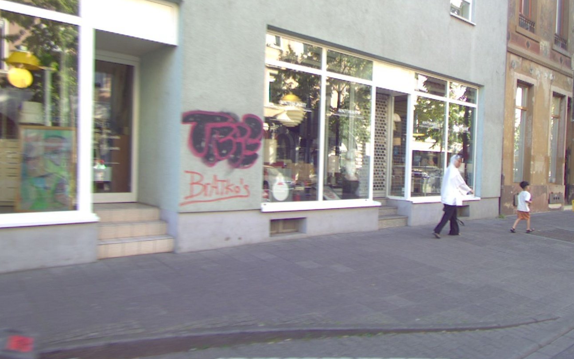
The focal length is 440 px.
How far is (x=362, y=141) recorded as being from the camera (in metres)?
10.4

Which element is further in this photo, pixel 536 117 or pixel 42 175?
pixel 536 117

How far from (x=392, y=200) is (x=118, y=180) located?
5589mm

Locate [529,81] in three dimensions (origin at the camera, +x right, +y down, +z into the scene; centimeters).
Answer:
(729, -282, 1281)

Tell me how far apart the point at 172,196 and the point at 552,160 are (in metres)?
13.5

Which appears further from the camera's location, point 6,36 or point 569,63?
point 569,63

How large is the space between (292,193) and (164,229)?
314 cm

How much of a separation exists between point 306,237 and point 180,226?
84.8 inches

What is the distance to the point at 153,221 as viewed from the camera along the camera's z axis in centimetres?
622

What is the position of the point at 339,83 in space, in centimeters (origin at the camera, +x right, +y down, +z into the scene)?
(112, -197, 933)

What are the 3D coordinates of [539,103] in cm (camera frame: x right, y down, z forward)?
(771, -221, 1302)

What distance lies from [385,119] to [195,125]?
4945 mm

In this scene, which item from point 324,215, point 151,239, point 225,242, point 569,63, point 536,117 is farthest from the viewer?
point 569,63

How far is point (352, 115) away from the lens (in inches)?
352

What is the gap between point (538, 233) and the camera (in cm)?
892

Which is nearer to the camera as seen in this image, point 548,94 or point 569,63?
point 548,94

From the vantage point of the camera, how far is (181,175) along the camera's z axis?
6.02 metres

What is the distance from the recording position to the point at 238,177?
6568 mm

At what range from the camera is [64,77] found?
1225 centimetres

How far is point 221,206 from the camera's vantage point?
640 centimetres

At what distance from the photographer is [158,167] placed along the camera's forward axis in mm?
6632

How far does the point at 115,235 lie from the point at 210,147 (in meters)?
1.67

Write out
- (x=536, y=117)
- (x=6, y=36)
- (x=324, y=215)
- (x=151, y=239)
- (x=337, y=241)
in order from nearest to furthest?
1. (x=6, y=36)
2. (x=151, y=239)
3. (x=337, y=241)
4. (x=324, y=215)
5. (x=536, y=117)
